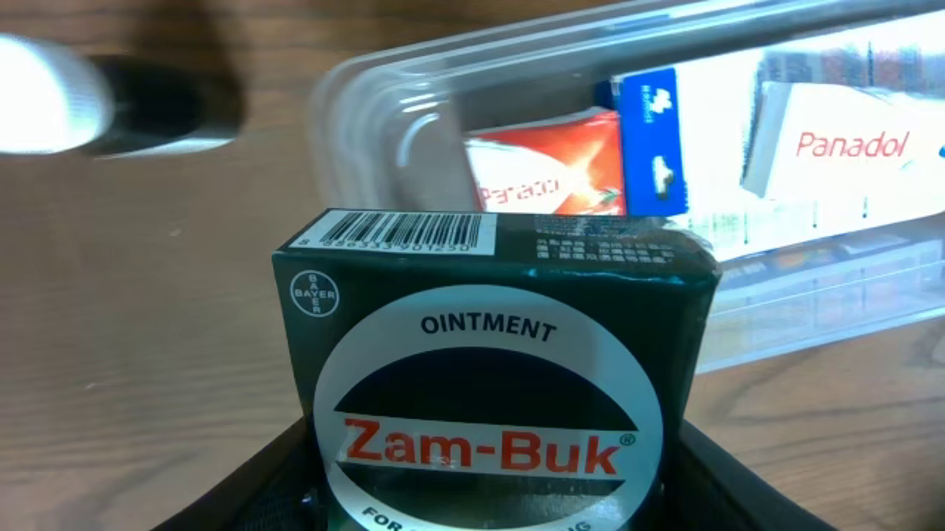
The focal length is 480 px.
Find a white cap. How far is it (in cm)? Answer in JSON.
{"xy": [56, 108], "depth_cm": 12.9}
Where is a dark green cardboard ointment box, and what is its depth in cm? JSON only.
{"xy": [493, 331], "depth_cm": 6.6}
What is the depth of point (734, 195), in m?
0.237
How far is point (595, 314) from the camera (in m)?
0.064
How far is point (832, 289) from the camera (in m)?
0.290
